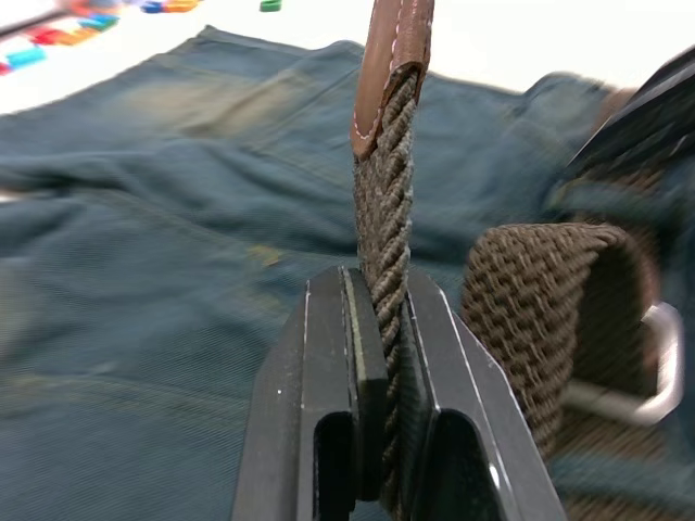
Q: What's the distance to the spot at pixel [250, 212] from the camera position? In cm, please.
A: 24.6cm
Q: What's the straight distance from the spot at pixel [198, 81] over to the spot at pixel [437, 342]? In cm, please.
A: 41.3cm
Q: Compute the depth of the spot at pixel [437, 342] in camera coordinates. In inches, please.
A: 2.6in
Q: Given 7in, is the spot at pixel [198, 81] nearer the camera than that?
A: nope
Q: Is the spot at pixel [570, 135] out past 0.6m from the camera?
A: nope
